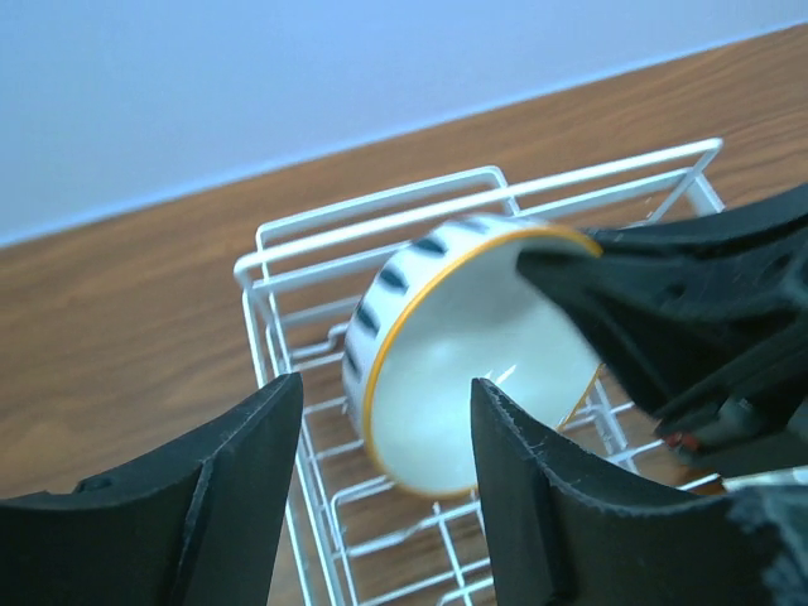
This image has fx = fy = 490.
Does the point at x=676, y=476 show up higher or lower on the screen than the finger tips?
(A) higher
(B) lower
(B) lower
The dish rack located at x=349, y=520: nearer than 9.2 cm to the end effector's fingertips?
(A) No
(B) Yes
(A) No
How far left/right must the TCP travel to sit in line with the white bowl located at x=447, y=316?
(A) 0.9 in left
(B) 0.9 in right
(B) 0.9 in right
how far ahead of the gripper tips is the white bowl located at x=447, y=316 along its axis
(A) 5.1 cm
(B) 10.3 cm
(A) 5.1 cm
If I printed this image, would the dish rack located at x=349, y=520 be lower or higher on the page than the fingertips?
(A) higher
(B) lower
(B) lower
